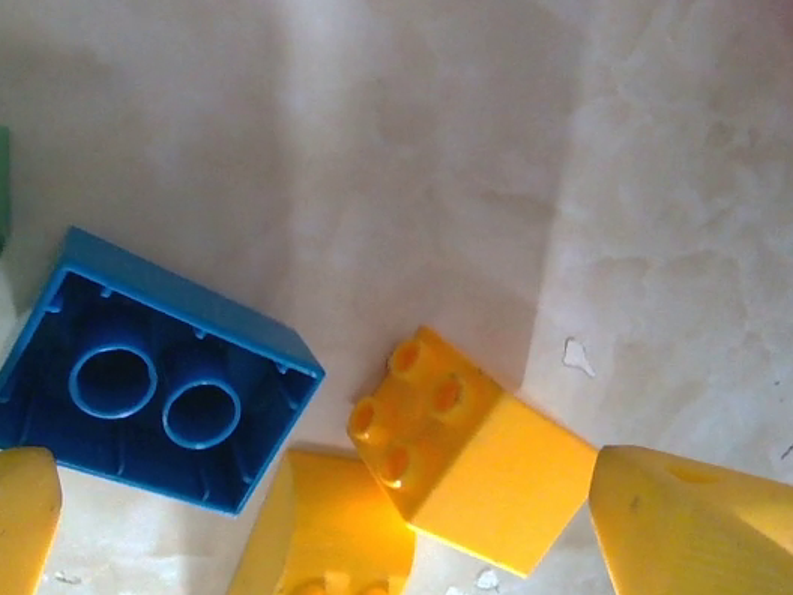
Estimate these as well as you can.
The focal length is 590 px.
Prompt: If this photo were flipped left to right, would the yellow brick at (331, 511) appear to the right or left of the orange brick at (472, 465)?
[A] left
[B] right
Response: [B]

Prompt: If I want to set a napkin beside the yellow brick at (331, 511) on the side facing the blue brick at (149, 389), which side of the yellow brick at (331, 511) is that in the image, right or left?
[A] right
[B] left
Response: [B]

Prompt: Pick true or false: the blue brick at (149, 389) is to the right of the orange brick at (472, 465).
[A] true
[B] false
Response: [B]

